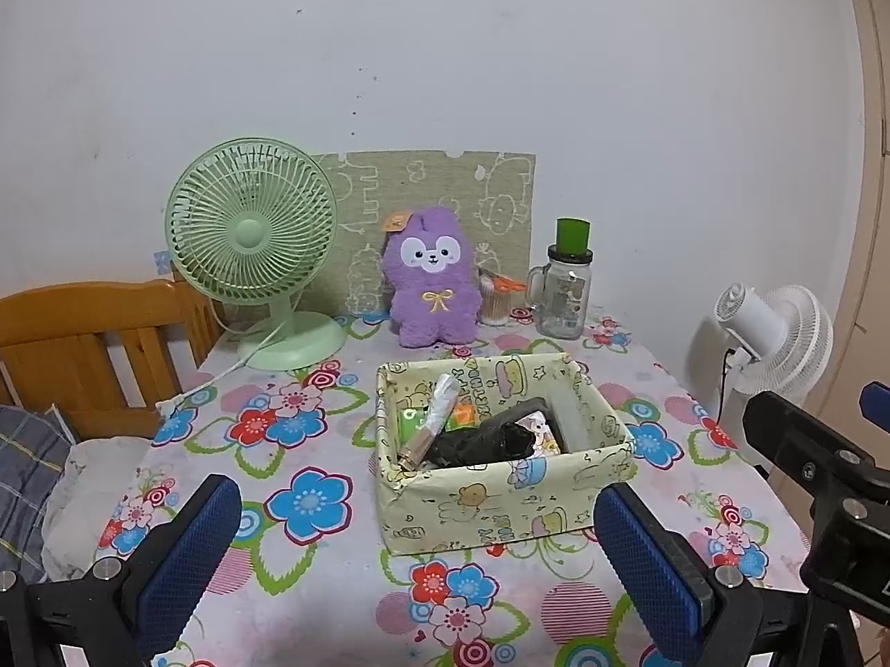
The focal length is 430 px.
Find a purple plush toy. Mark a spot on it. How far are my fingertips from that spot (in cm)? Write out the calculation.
Where the fingertips would meet: pixel (414, 468), depth: about 13.1 cm
Purple plush toy: pixel (429, 282), depth: about 61.5 cm
Forward = object depth - fingertip depth = 61.5 - 13.1 = 48.4 cm
Right of the fingertips: about 2.1 cm
Down from the fingertips: about -14.3 cm
Total distance = sqrt(forward^2 + right^2 + down^2) = sqrt(48.4^2 + 2.1^2 + (-14.3)^2) = 50.5 cm
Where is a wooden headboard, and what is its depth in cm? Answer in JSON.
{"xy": [70, 351], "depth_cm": 69.3}
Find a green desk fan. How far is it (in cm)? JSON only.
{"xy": [253, 251], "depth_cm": 46.2}
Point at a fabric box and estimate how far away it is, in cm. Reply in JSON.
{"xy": [503, 461], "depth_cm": 28.4}
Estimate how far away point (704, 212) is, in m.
0.697
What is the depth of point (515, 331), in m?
0.678
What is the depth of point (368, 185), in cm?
65.2
